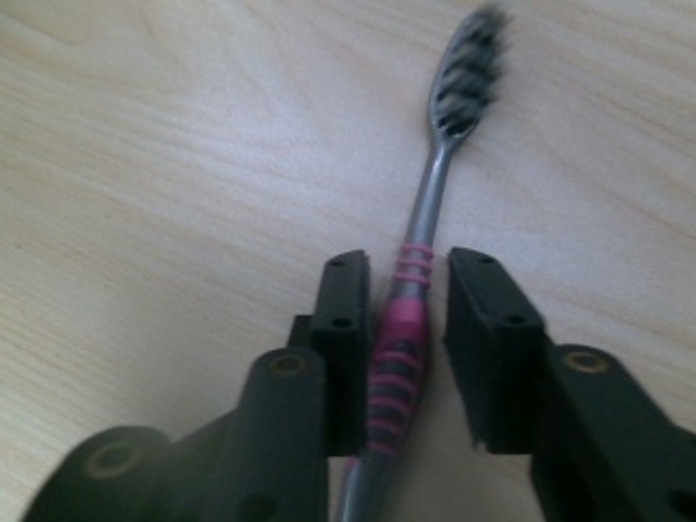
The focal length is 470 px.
distance from camera to the toothbrush at 436,185? A rough figure will do.
Answer:
0.11 m
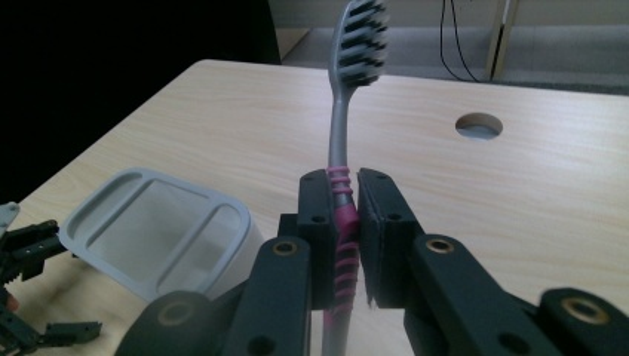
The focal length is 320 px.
distance from camera to the toothbrush at 340,184? A rough figure will do.
Answer:
0.10 m
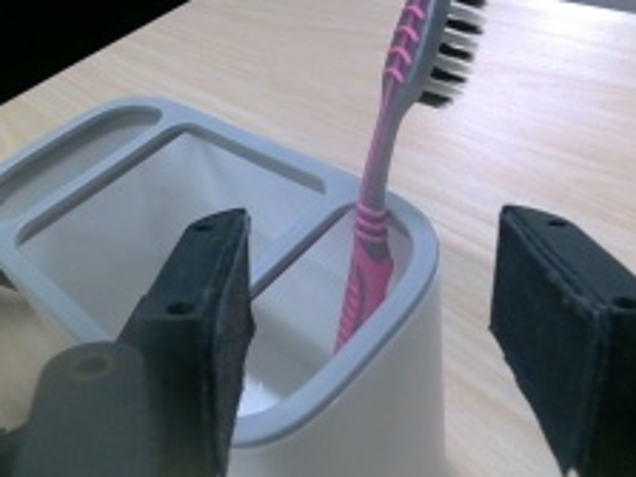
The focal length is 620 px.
distance from camera to the point at 460,178? A rough figure will do.
Answer:
0.34 m
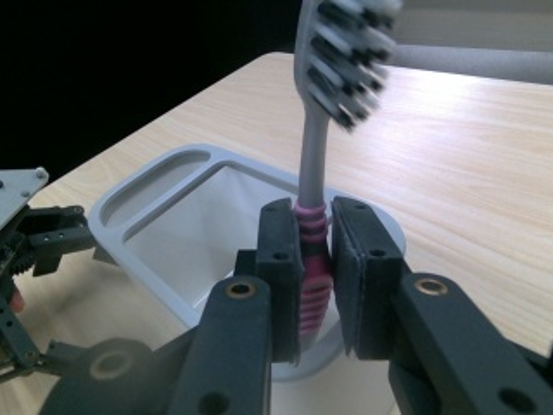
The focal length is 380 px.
distance from camera to the point at 244,223? A rough figure will do.
Answer:
0.24 m
